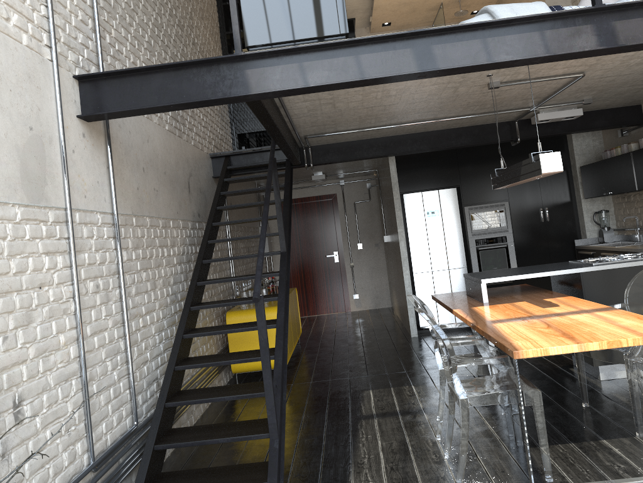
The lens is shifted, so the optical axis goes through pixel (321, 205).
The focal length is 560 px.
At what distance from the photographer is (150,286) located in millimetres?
3990

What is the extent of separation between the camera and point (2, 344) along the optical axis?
2258 millimetres

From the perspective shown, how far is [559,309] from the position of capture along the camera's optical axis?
381 cm

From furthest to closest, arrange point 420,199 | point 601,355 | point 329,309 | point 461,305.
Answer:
point 329,309, point 420,199, point 461,305, point 601,355

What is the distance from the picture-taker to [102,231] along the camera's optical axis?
3305 mm

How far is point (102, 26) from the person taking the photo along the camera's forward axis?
146 inches

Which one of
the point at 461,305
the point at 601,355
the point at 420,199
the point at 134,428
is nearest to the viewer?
the point at 134,428

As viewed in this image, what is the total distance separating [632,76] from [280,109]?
3.04 m

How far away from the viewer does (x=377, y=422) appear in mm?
4160

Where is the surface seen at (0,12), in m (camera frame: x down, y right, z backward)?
(-0.87, -1.46, -2.53)

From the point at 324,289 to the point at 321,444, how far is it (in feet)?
21.6

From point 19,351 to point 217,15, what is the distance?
651cm

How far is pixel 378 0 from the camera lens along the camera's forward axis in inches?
359

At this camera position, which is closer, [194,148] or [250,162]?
[194,148]

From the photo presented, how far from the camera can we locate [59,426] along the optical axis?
8.53 ft

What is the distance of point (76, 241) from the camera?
298cm

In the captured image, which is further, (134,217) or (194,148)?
(194,148)

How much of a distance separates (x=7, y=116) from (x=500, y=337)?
2757 mm

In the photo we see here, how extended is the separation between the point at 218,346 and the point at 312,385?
1.06 meters

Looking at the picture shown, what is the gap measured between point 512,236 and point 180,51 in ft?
15.6

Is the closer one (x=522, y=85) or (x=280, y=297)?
(x=280, y=297)

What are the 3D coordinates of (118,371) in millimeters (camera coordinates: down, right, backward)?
(990, -1204, -3305)

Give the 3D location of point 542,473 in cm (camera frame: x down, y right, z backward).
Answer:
(146, 120, -302)
